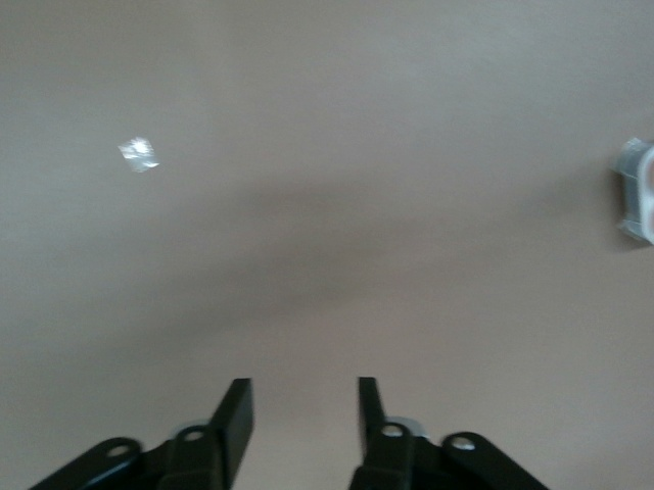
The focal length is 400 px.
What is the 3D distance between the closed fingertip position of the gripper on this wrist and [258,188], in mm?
299

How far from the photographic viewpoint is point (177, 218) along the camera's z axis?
0.44 metres

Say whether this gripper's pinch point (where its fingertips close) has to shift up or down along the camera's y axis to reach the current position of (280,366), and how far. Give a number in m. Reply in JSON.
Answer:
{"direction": "down", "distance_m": 0.083}

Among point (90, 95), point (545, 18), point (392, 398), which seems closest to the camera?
point (545, 18)

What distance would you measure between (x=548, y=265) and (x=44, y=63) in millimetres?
571

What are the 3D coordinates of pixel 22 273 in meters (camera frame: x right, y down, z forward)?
(-0.367, 0.028, 0.468)

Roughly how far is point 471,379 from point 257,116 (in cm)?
39.3

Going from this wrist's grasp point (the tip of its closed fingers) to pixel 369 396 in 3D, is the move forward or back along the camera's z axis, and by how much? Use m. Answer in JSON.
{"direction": "back", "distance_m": 0.020}

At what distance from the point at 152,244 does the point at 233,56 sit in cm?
22.2

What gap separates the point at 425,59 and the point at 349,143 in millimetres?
107

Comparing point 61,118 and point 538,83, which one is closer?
point 538,83

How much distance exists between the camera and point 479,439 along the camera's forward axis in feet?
0.35

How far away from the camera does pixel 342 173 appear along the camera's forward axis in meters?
0.42

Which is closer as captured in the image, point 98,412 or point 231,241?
point 231,241

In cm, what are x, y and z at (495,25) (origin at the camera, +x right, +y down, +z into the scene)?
(15.5, -21.2, 37.0)

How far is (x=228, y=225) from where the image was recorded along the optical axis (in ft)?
1.44

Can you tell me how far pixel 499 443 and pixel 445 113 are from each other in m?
0.42

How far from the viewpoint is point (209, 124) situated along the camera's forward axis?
408 mm

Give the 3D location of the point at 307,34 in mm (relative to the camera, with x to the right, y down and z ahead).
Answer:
(-22, -208, 379)

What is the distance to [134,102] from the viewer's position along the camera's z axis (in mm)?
405

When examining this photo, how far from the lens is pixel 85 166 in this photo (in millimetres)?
427

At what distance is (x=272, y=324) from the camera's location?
1.550 feet

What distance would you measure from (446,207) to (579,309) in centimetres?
20.0

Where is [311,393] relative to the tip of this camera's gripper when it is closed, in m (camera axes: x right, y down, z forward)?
(-0.014, 0.120, 0.334)

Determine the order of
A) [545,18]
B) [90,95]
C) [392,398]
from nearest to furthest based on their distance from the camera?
[545,18] → [90,95] → [392,398]

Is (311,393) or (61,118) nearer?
(61,118)

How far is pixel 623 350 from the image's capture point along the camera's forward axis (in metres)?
0.46
